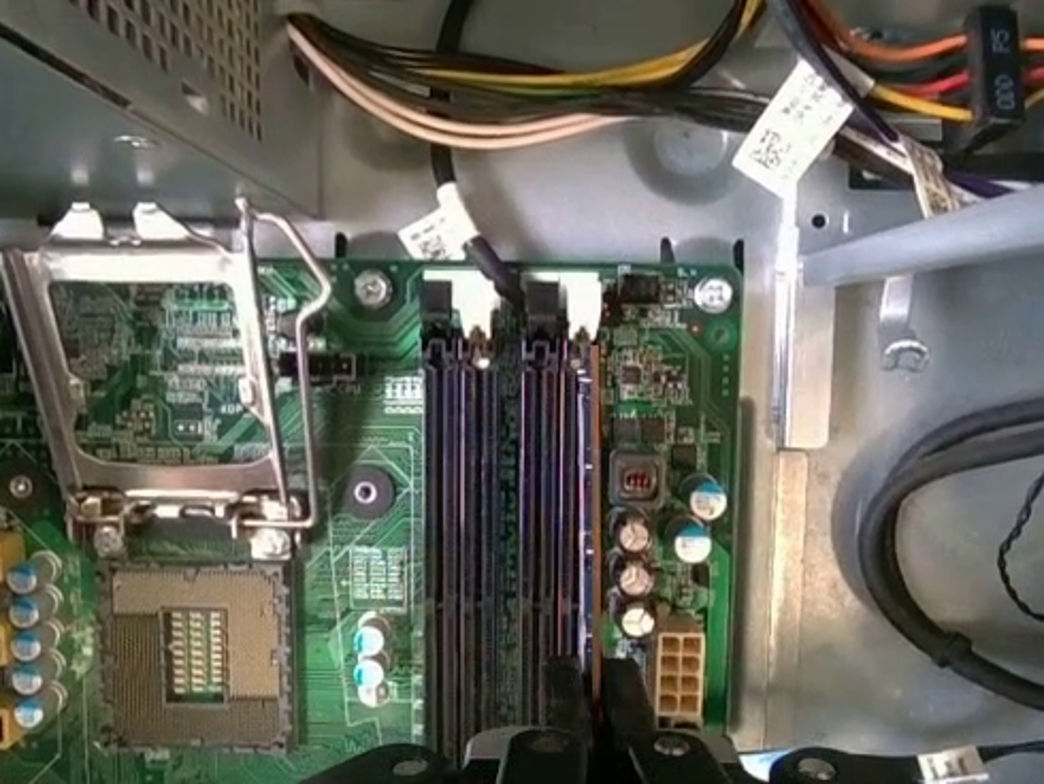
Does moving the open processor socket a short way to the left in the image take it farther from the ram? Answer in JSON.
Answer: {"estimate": "yes"}
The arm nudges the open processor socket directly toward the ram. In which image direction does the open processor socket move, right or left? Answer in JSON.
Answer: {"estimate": "right"}
